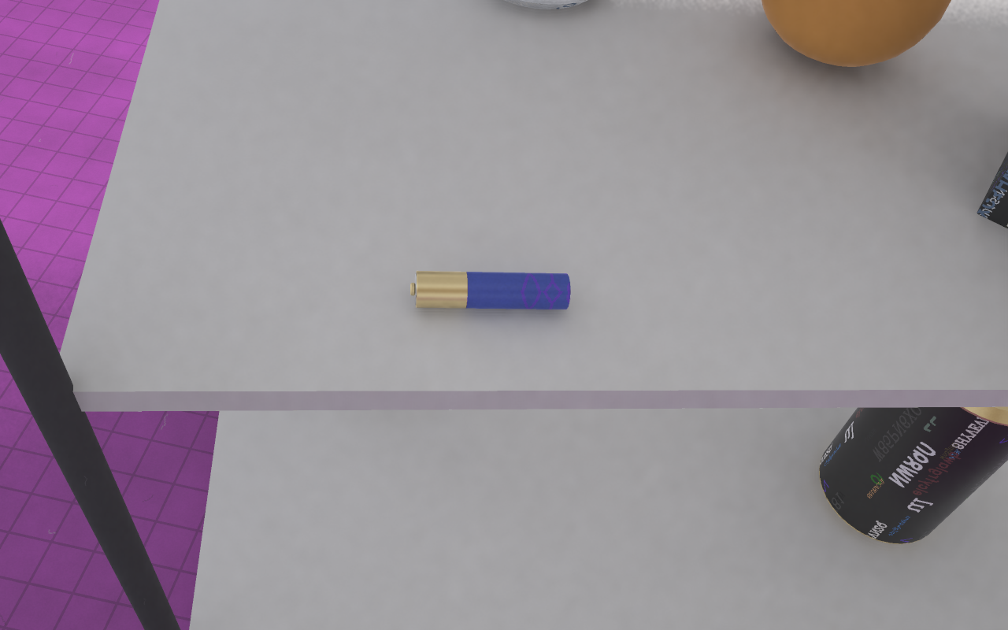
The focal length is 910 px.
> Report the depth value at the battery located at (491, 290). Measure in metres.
The estimated depth of the battery located at (491, 290) from the camera is 0.254 m.
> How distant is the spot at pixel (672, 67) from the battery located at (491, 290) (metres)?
distance from the battery located at (491, 290) to the spot at pixel (672, 67) is roughly 0.147 m
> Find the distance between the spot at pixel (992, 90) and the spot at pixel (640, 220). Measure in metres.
The spot at pixel (992, 90) and the spot at pixel (640, 220) sit about 0.179 m from each other.
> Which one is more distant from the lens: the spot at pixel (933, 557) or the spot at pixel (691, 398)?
Given the spot at pixel (933, 557) and the spot at pixel (691, 398), the farther one from the lens is the spot at pixel (933, 557).
